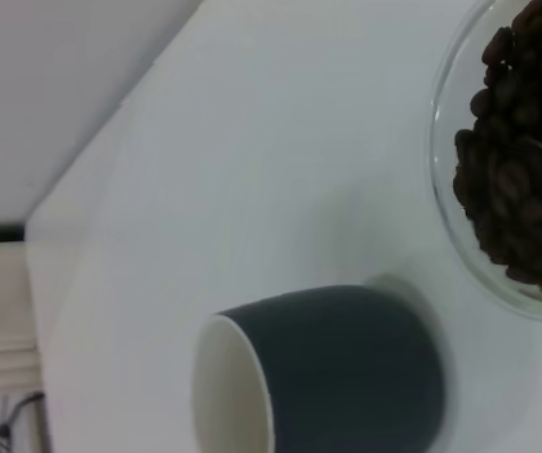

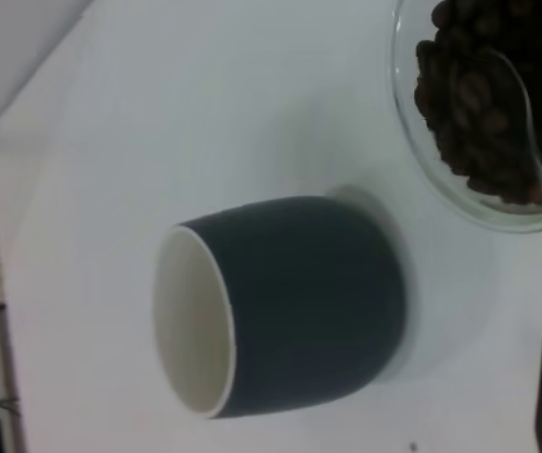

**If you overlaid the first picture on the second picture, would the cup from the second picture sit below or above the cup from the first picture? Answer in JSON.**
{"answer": "above"}

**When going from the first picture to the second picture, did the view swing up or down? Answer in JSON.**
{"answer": "down"}

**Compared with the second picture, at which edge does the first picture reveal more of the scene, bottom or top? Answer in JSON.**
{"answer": "top"}

